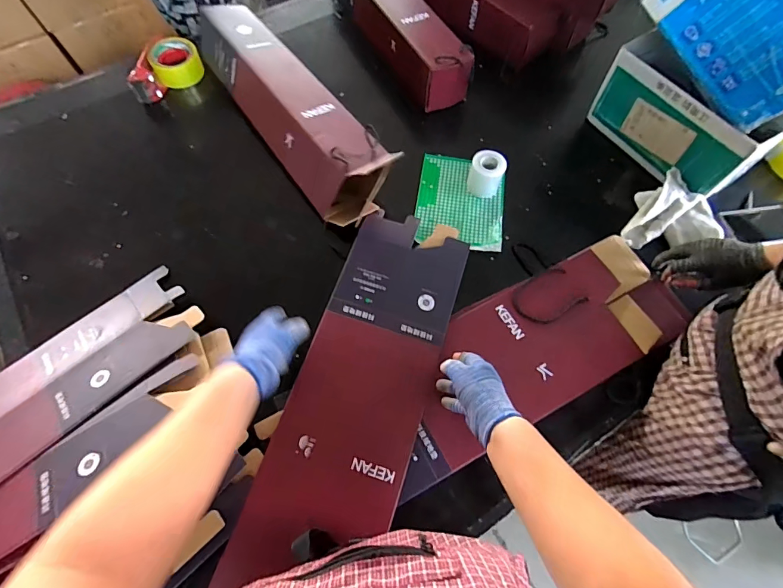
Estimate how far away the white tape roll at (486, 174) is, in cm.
77.2
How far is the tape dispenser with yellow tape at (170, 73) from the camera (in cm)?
87.2
